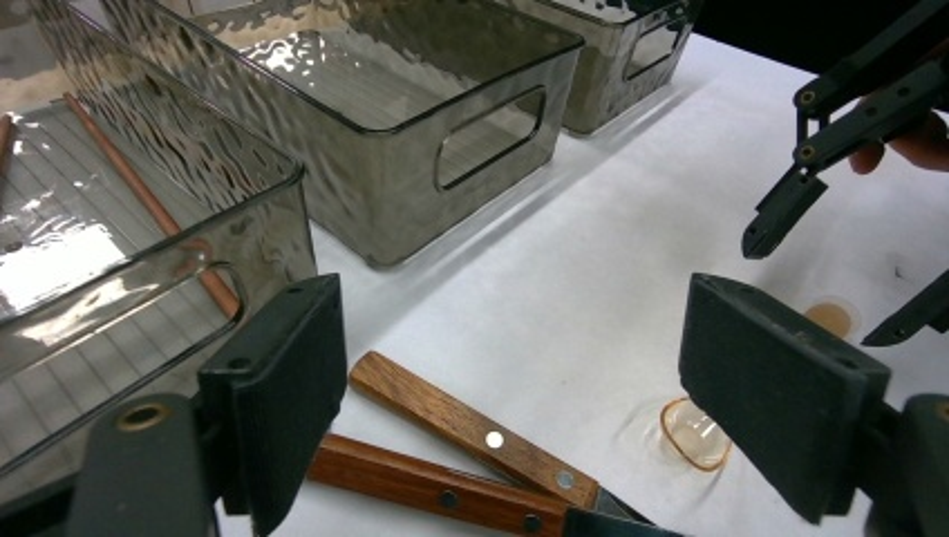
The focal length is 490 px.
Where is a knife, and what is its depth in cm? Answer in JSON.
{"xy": [403, 392], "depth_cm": 18.0}
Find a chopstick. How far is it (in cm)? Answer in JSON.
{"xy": [222, 296], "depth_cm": 20.6}
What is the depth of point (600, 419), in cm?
19.2
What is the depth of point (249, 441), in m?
0.064
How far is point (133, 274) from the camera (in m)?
0.127
